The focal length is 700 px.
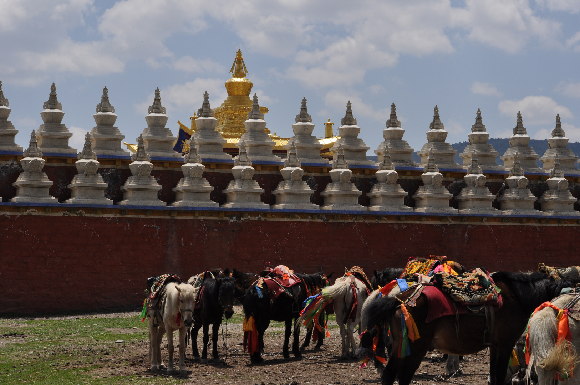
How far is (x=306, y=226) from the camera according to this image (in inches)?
950

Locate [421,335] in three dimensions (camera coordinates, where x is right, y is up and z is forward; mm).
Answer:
(1903, -2079, 10102)

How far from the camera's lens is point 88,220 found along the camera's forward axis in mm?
21844

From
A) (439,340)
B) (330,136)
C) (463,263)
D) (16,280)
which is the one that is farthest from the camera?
(330,136)

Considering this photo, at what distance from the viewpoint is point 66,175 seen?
75.5 ft

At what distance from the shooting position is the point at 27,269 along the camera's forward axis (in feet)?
69.4

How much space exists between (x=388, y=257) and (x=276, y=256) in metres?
4.10

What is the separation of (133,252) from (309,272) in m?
5.98

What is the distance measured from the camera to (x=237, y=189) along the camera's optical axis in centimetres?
2345

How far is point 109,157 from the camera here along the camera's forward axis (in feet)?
76.5

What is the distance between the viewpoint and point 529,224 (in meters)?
26.7

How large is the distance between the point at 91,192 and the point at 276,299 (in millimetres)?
9434

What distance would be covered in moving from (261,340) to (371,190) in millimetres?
12242

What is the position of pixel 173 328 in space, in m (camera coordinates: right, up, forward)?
(-2.20, -2.56, 13.14)

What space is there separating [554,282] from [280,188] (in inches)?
574

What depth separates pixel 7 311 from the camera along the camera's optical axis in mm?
20828

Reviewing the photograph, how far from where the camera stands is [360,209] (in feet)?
80.7

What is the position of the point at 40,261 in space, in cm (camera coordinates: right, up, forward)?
(-762, -209, 2128)

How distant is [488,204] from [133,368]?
16.8 meters

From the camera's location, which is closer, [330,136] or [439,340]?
[439,340]

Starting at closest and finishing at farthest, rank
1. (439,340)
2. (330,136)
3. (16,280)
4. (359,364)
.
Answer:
(439,340) < (359,364) < (16,280) < (330,136)

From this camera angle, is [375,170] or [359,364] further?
[375,170]

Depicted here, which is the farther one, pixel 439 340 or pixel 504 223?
pixel 504 223
